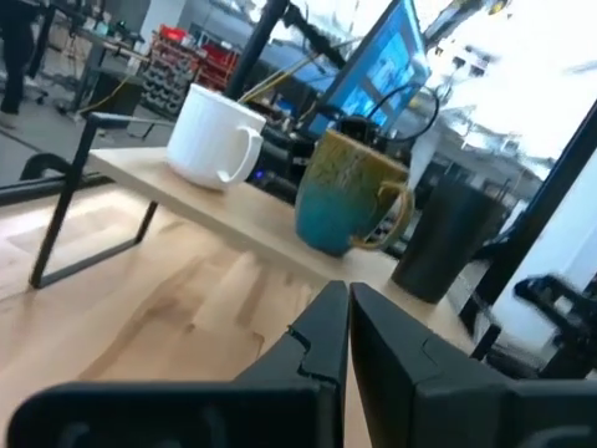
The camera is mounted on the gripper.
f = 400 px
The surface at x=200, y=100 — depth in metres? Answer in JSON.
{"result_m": 0.40}
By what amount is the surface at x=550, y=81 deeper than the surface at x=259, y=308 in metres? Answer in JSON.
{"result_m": 3.22}
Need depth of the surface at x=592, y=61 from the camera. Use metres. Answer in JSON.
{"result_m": 3.59}
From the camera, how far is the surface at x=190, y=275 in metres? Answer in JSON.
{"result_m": 0.59}
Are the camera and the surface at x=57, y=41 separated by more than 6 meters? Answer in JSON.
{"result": false}
